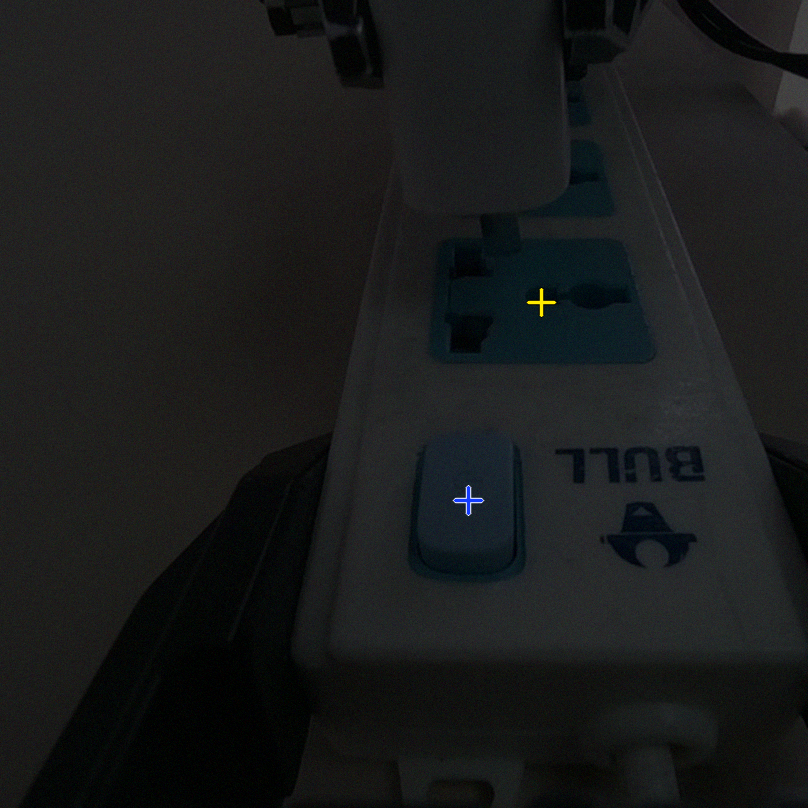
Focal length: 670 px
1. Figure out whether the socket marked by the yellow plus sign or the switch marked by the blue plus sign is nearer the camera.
The switch.
